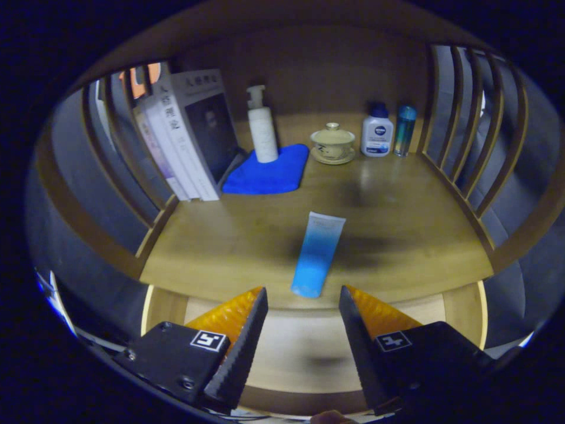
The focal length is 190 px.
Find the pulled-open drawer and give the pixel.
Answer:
[302, 347]

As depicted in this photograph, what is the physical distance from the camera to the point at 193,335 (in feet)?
0.207

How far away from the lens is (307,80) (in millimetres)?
267

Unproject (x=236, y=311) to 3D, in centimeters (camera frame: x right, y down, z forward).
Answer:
(-3.2, 7.2, 10.3)

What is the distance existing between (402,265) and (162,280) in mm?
314

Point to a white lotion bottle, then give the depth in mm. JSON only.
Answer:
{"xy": [377, 132], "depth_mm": 298}

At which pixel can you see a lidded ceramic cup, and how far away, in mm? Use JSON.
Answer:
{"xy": [332, 144], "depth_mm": 298}

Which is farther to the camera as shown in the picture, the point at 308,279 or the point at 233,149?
the point at 233,149

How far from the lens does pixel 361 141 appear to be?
0.343m

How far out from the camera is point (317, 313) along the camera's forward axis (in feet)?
0.660

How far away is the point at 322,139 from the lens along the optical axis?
30.6 centimetres

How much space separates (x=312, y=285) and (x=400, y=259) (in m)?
0.109

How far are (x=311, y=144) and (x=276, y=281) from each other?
320 mm

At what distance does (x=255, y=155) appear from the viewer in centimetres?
38.8

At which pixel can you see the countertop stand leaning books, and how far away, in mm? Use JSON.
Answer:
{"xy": [185, 135], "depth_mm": 224}

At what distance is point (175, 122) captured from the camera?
205mm

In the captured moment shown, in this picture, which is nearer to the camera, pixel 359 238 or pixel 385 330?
pixel 385 330

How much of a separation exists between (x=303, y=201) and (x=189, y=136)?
0.205m

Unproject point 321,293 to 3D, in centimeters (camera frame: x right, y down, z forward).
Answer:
(3.7, 9.5, 17.3)

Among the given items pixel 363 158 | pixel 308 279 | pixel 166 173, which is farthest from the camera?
pixel 363 158

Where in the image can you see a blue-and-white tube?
(317, 254)

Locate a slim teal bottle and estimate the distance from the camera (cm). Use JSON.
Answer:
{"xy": [405, 131], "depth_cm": 29.4}

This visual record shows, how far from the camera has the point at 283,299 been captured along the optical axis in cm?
17.6
